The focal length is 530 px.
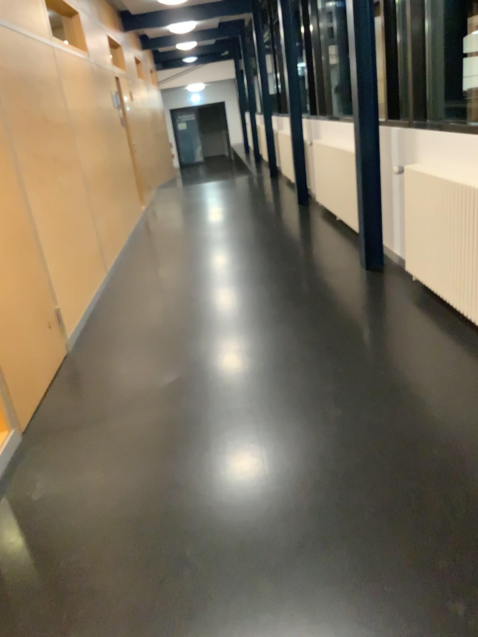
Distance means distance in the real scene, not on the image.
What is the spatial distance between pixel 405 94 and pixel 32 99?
8.45ft

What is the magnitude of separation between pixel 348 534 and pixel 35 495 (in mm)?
1276

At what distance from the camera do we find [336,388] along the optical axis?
2691mm

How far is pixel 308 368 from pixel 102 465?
120cm

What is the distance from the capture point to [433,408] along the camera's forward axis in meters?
2.40

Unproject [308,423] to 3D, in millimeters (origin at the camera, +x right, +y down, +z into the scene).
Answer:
(324, 510, 2438)

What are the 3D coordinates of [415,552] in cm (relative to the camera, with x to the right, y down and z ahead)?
(56, 76, 169)

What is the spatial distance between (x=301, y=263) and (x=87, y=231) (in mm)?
1878

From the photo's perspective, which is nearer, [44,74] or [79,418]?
[79,418]

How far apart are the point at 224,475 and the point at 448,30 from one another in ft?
11.6

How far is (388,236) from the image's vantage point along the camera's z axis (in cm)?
438

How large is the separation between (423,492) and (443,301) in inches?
71.3

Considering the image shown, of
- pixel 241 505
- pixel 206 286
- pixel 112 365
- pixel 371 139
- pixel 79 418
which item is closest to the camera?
pixel 241 505

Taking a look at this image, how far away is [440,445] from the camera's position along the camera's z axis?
216cm

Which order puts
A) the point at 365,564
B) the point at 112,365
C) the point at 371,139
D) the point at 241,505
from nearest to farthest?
the point at 365,564
the point at 241,505
the point at 112,365
the point at 371,139

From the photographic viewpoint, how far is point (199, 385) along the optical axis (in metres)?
2.91

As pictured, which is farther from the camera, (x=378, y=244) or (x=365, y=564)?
(x=378, y=244)

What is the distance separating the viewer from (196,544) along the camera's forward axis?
184 centimetres

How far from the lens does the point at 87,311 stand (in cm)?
430

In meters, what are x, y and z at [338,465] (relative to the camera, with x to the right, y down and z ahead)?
(0.40, 0.61, 2.13)

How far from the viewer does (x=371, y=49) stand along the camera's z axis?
3.82 metres

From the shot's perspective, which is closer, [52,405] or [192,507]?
[192,507]

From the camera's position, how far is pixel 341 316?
11.6 feet
